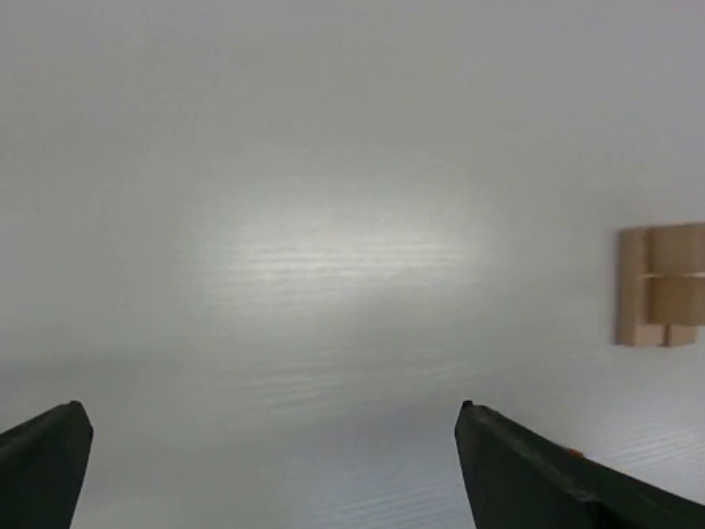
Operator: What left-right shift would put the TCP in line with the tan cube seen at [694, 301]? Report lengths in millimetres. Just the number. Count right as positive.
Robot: 246
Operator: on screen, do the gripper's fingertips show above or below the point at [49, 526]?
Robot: above
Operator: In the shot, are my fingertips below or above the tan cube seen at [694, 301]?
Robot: below
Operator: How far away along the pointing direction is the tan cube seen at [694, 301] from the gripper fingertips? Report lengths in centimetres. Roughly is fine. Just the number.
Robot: 17
